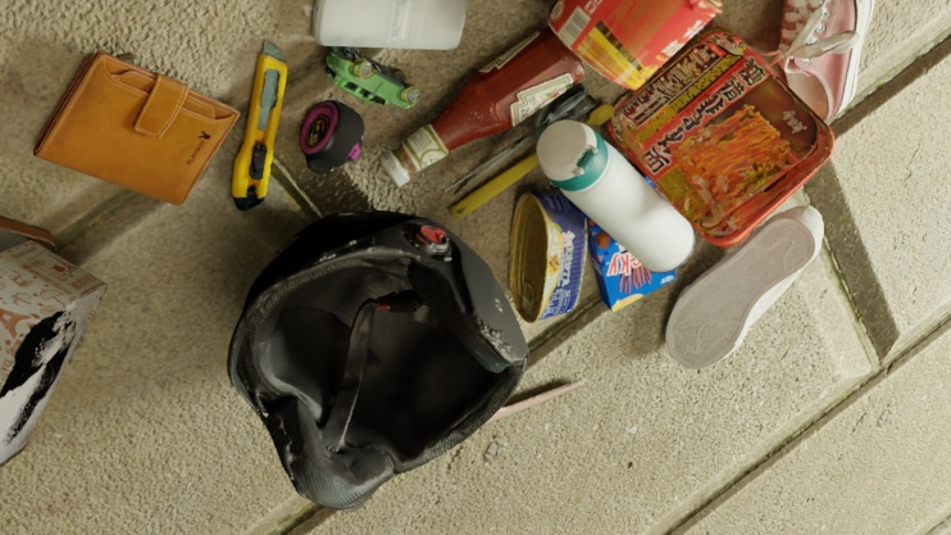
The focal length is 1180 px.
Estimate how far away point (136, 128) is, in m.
0.949
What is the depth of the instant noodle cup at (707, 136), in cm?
117.2
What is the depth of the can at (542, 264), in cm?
119.3
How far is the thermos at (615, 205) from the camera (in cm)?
114.6
